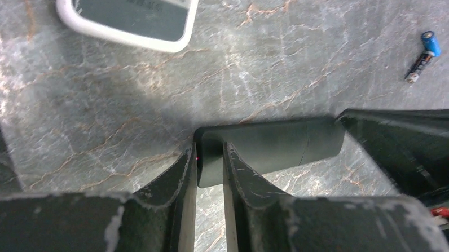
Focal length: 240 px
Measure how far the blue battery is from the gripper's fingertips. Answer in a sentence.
The straight-line distance between the gripper tips and the blue battery is 282 millimetres.
